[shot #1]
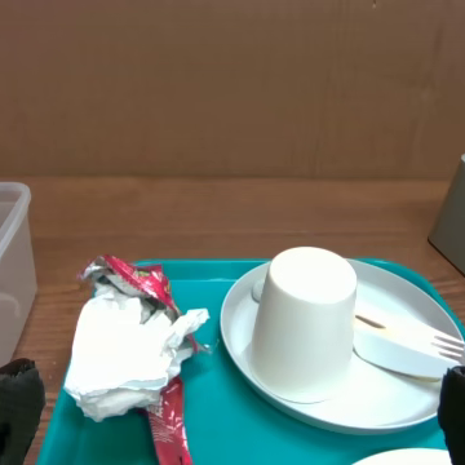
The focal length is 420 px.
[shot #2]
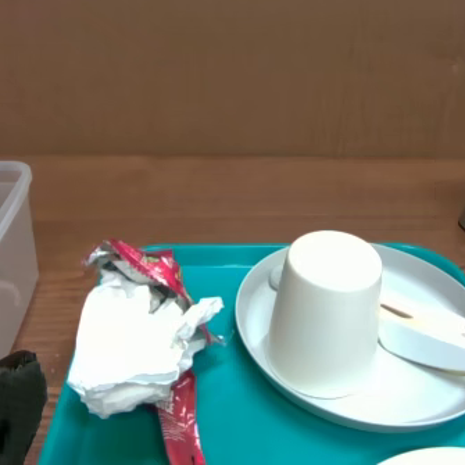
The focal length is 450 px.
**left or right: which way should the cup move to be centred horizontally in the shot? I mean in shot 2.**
left

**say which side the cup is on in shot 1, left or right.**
right

